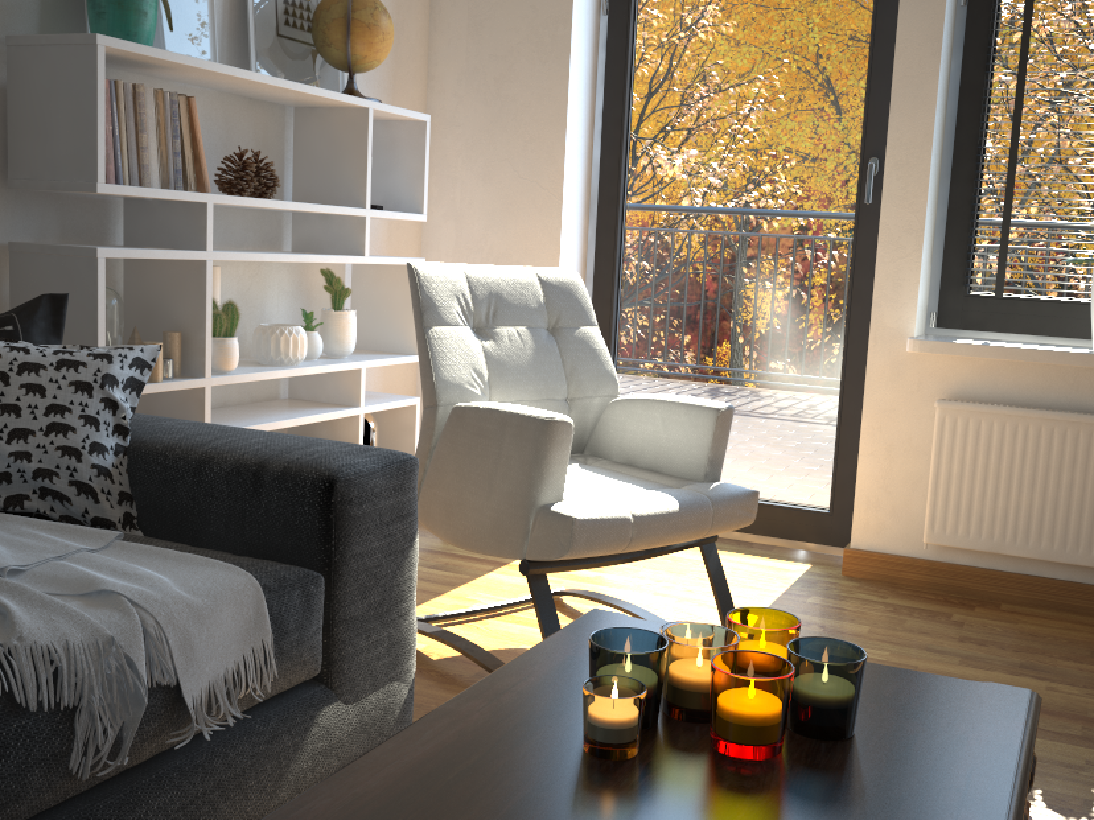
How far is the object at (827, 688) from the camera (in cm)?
116.4
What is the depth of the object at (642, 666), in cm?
115.9
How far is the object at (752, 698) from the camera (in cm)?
111.0
